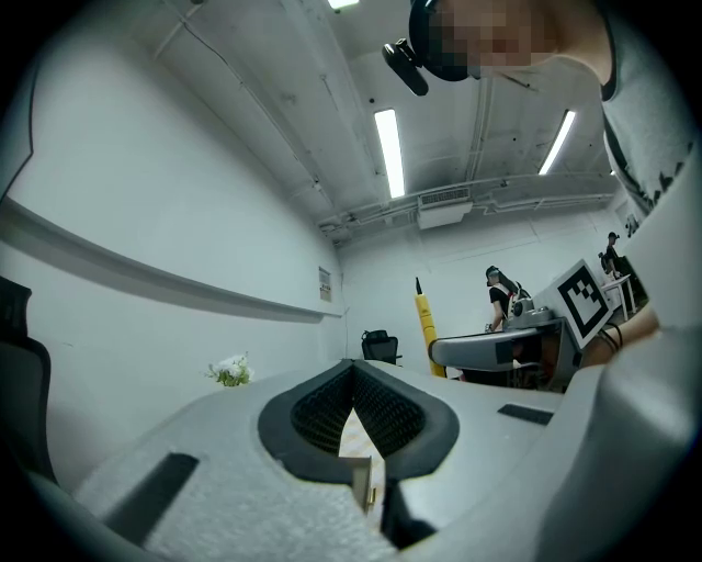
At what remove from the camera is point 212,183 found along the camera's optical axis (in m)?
0.984

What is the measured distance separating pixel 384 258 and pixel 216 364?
10.037ft

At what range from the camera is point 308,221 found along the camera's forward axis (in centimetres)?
255.2

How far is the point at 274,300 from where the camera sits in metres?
1.539

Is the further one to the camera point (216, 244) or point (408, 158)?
point (408, 158)

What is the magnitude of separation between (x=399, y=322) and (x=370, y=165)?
8.309 ft

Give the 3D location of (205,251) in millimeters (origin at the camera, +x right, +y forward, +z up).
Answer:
(-1023, 928, 200)

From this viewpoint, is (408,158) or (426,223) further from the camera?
(426,223)

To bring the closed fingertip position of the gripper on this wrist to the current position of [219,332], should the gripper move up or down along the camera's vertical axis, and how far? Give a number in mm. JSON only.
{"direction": "down", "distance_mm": 347}

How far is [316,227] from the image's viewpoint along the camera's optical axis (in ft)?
9.115

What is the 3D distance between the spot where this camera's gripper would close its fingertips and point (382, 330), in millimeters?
2183

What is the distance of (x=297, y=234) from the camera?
2163 millimetres

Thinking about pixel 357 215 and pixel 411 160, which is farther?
pixel 357 215

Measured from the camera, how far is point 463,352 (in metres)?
0.125

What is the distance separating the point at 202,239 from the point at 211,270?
23.0 cm

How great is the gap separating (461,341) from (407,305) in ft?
9.467

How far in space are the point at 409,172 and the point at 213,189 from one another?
259.3cm

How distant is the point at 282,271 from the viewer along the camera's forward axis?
5.711 feet

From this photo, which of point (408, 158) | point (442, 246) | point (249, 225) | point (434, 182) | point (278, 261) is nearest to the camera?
point (249, 225)

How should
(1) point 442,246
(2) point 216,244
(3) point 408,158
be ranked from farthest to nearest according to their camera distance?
(1) point 442,246 > (3) point 408,158 > (2) point 216,244

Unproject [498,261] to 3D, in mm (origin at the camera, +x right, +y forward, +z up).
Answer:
(2737, 2465, 345)

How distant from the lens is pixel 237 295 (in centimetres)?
121.8

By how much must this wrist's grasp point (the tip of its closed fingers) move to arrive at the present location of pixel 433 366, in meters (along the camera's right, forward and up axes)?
(0.079, 0.042, -0.037)

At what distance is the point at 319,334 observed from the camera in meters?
2.430

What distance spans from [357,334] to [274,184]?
107.43 inches

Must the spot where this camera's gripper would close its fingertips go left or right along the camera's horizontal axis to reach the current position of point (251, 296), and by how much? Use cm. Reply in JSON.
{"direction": "left", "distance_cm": 86.3}

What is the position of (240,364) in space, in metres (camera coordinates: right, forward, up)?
(-0.379, 0.466, -0.291)
